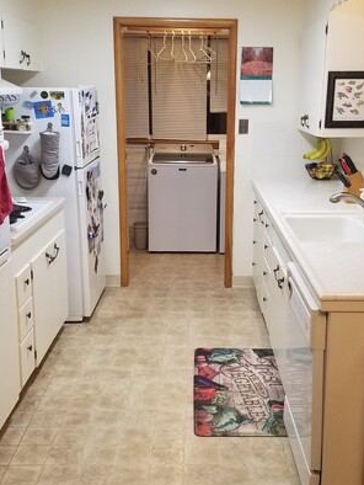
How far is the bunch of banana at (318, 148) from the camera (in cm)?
420.3
